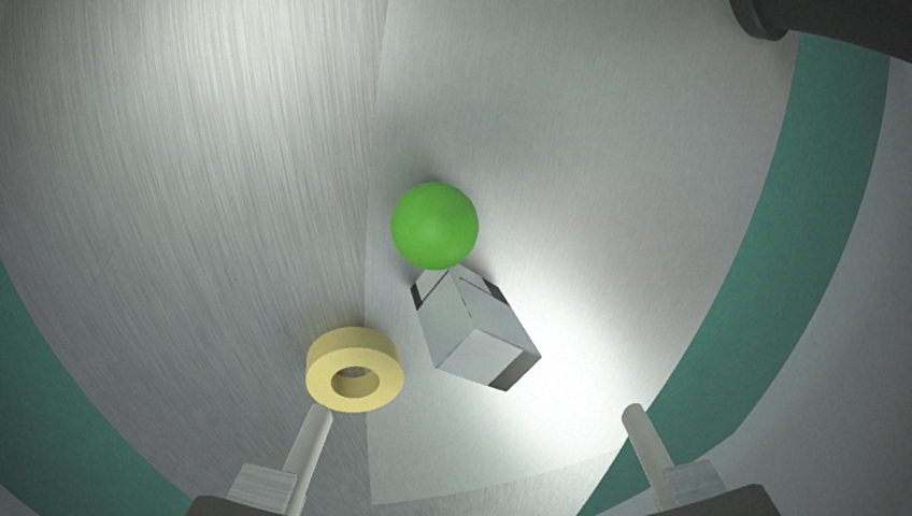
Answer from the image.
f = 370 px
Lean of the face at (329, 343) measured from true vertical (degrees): 0
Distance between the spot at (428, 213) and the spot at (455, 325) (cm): 5.2
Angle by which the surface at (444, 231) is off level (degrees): 20
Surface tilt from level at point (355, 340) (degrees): 90
